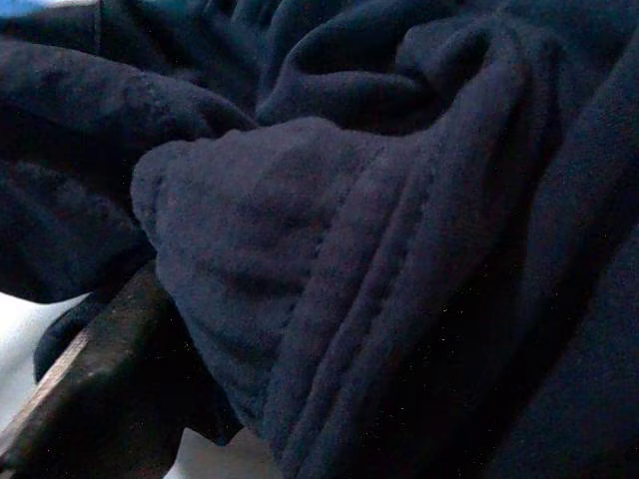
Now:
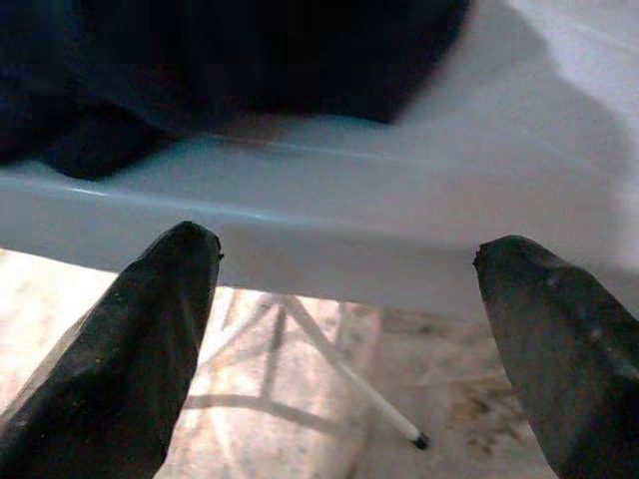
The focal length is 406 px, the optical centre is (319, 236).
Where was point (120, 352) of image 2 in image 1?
on the gripper
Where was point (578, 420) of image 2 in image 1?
on the gripper
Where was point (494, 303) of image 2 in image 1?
on the gripper
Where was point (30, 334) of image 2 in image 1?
out of view
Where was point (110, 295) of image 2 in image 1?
on the gripper
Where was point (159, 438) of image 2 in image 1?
on the gripper
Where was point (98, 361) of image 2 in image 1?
on the gripper
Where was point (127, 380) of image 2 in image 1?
on the gripper
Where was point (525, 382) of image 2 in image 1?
on the gripper
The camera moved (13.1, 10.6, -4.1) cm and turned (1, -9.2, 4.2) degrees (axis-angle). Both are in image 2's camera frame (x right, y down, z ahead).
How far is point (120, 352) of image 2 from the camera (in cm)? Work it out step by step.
In image 1: it moves with the camera, so can't triangulate
Depth ~ 5.7 cm
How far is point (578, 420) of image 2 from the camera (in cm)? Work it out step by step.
In image 1: it moves with the camera, so can't triangulate
Depth ~ 6.4 cm
